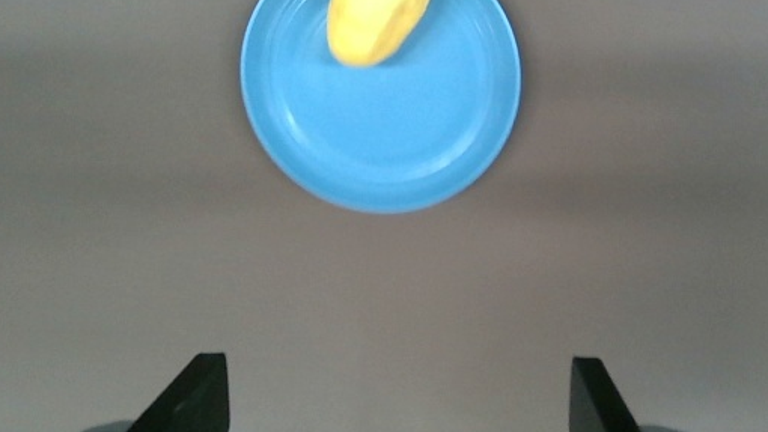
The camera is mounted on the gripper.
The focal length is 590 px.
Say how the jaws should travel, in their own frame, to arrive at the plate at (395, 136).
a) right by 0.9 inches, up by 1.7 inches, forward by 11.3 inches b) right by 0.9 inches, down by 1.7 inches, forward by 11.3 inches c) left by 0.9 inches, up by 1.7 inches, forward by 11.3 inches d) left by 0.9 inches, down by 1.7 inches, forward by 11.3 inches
c
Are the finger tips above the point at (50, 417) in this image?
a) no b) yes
b
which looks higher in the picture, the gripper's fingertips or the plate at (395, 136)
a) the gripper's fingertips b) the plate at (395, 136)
b
